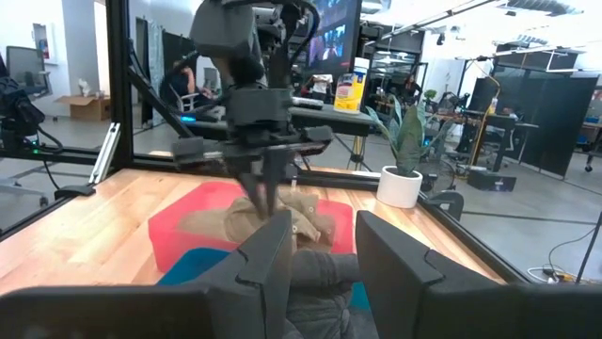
Straight-line distance, the spot at pixel x=35, y=70 to the beige hat near x=246, y=222 (meters)? About 5.73 m
Say the depth of the beige hat near x=246, y=222. Give it in meters. About 0.36 m
How far does the camera sit from the spot at pixel x=156, y=36 (meters)? About 4.92 m
